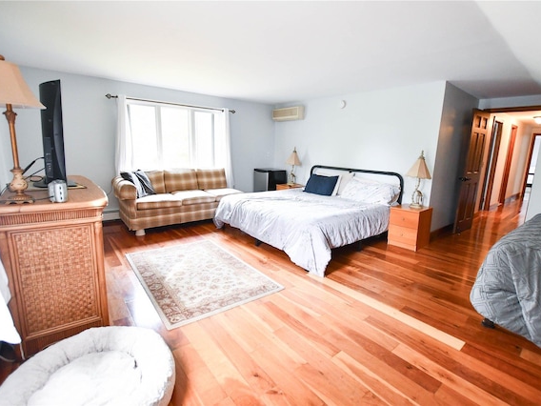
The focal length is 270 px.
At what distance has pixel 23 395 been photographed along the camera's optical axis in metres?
1.30

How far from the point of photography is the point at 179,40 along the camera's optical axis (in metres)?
2.53

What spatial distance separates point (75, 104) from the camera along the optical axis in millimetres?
4073

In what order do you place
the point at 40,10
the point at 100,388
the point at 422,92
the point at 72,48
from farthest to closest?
the point at 422,92 → the point at 72,48 → the point at 40,10 → the point at 100,388

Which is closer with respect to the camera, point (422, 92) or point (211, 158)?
point (422, 92)

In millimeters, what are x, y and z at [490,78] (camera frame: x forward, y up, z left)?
(3245, 1508, -2678)

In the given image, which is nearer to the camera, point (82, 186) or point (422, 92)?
point (82, 186)

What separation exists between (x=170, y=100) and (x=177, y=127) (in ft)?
1.51

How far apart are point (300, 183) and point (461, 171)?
285 cm

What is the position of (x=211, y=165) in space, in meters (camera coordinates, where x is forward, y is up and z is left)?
(5.55, 0.76, 1.17)

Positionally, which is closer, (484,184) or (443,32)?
(443,32)

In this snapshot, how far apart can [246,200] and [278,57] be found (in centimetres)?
182

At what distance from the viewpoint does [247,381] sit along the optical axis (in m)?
1.54

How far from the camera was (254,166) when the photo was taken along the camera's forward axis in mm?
6167

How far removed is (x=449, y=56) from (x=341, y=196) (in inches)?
90.0

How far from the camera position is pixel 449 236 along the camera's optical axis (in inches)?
166

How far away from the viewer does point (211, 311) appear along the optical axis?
2.22 metres

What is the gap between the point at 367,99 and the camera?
437cm

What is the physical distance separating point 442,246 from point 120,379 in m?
3.95

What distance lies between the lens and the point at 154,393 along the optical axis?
1.28 meters

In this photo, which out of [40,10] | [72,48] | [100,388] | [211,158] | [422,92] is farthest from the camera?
[211,158]

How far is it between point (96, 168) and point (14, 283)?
325 cm

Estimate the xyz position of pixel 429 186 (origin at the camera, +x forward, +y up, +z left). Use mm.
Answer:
(3815, 236, -2250)
